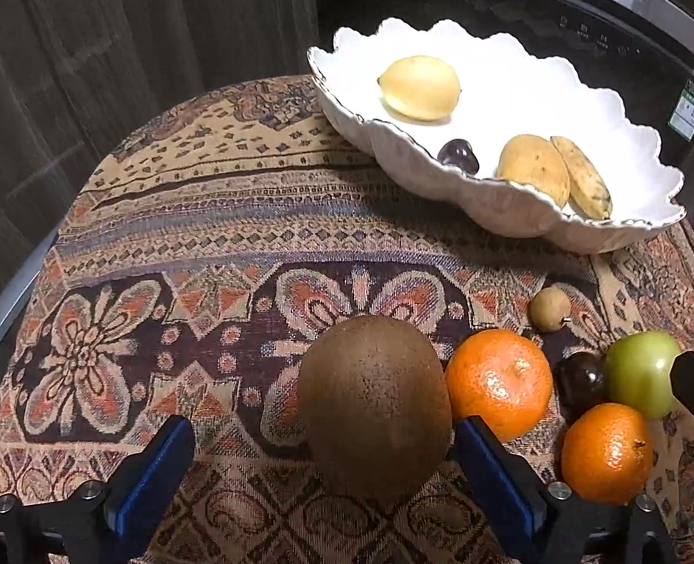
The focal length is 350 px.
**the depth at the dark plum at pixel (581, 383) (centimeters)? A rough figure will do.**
Approximately 13cm.

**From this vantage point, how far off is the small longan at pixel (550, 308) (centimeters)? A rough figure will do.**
That's 15cm.

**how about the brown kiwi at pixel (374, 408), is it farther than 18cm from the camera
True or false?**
False.

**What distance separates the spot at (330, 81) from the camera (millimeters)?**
It's roughly 205mm from the lens.

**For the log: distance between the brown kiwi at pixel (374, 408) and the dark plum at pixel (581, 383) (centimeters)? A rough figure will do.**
~11cm

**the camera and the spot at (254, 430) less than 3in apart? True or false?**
False.

